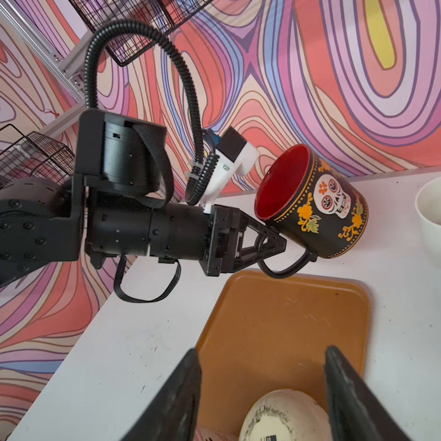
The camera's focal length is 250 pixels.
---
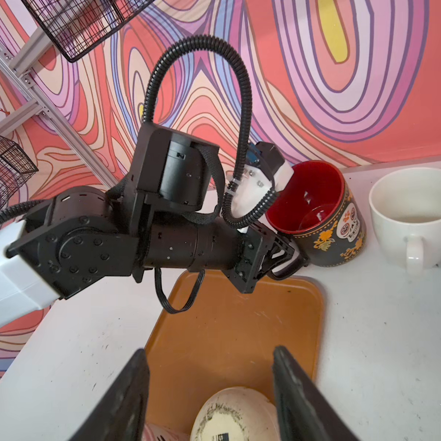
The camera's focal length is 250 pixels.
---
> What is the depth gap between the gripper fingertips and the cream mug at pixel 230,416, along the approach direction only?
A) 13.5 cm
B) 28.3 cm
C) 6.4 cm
C) 6.4 cm
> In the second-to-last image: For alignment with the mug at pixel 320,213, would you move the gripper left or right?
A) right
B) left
A) right
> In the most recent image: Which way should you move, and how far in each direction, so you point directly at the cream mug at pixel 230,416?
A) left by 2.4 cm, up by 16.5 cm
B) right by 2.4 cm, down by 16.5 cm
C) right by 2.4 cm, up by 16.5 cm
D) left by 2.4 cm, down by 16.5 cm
B) right by 2.4 cm, down by 16.5 cm
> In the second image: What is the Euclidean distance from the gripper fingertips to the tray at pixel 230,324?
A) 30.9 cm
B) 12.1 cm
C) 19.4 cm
A) 30.9 cm
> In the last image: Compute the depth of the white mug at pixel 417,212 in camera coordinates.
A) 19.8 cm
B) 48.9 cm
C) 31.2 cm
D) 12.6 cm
C) 31.2 cm
